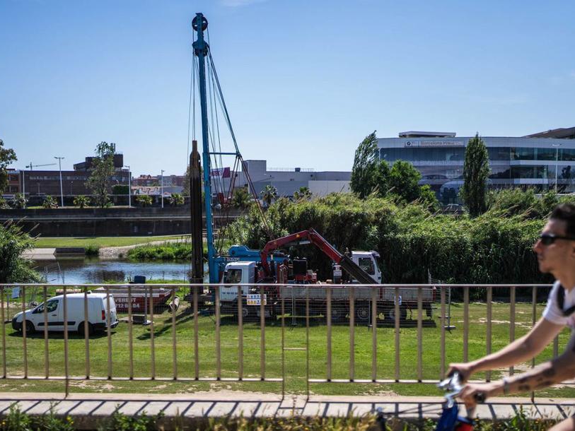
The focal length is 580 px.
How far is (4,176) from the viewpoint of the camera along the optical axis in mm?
66430

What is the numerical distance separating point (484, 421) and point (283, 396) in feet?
5.44

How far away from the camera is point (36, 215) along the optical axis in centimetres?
6937

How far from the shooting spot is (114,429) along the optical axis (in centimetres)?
458

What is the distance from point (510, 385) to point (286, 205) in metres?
25.7

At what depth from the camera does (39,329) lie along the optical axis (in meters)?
13.7

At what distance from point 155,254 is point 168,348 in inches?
1388

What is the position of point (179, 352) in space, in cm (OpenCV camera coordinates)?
(-185, 233, 977)

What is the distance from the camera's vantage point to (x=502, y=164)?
80551mm

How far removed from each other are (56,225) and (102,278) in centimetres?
3769

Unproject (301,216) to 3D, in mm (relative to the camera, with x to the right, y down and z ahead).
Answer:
(647, 50, 27061)

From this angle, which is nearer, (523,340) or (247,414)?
(523,340)

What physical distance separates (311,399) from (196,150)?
1661cm

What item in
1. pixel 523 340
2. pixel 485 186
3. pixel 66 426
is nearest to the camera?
pixel 523 340

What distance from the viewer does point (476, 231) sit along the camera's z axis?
2548cm

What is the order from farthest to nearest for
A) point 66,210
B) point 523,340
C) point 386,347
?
point 66,210, point 386,347, point 523,340

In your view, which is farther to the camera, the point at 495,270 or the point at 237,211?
the point at 237,211

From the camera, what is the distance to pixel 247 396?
5.14m

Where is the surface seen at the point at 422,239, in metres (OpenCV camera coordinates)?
(5.79, 1.02, 25.13)

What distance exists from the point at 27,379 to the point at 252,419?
2.36 metres

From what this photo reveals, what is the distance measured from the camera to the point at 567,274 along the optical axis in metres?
2.59

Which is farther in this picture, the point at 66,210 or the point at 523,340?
the point at 66,210

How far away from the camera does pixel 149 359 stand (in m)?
9.31
